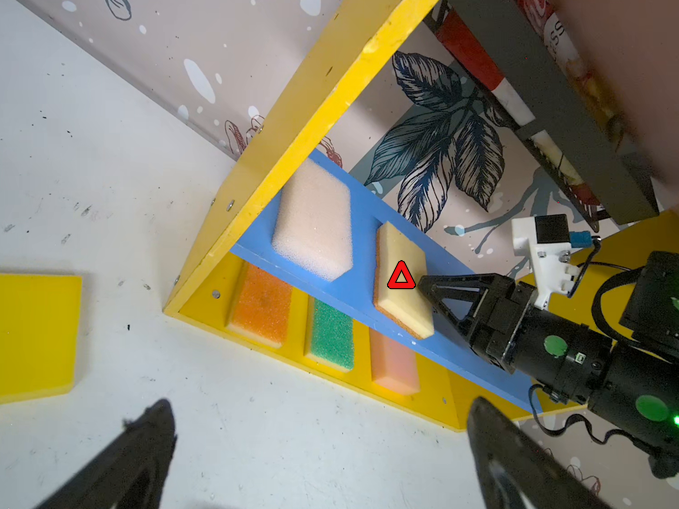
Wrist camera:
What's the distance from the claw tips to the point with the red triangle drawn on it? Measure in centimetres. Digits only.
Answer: 25.8
